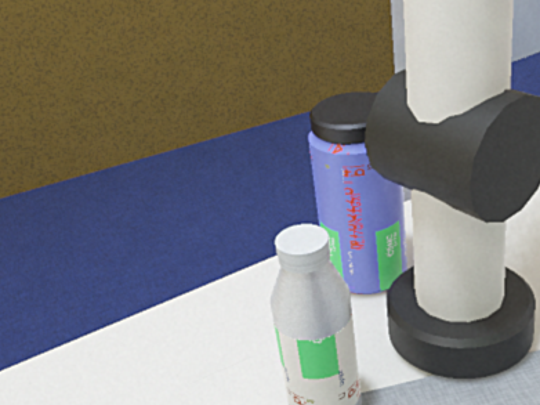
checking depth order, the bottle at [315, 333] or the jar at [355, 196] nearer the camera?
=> The bottle.
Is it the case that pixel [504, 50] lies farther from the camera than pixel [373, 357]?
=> No.
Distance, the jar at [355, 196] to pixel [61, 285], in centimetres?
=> 188.1 centimeters.
